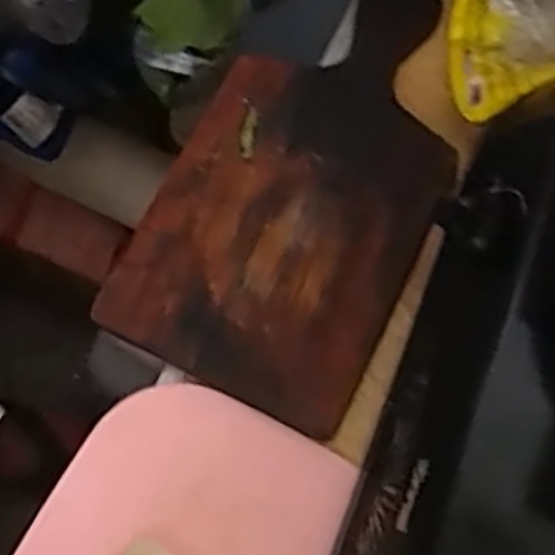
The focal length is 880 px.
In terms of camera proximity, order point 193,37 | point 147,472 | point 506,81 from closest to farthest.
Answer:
1. point 147,472
2. point 506,81
3. point 193,37

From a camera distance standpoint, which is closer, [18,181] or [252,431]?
[252,431]

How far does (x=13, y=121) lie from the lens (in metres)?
1.025

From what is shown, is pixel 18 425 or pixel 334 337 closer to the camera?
pixel 334 337

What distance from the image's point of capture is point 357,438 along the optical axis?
1.875 feet

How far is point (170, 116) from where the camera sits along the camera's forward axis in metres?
1.169

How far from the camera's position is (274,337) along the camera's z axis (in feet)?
1.880

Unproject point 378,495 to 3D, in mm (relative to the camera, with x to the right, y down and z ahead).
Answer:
(58, 126, 521)

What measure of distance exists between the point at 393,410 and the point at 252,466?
0.098m

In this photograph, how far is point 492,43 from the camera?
648 millimetres

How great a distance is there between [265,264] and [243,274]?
17 mm

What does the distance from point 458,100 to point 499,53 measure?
4.7 cm

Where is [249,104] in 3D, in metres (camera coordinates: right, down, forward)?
(-0.020, -0.123, 0.619)

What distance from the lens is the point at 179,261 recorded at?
0.580m

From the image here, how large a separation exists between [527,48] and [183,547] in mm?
417

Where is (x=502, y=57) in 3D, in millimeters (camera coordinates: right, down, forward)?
(163, -160, 639)

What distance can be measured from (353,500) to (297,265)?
0.155m

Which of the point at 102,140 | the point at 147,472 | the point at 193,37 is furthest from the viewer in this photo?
the point at 102,140

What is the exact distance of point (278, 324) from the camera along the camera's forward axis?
575 millimetres

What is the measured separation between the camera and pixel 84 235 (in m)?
1.182

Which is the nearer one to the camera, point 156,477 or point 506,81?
point 156,477

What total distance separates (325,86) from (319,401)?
227 millimetres

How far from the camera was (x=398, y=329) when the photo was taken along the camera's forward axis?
1.951 ft
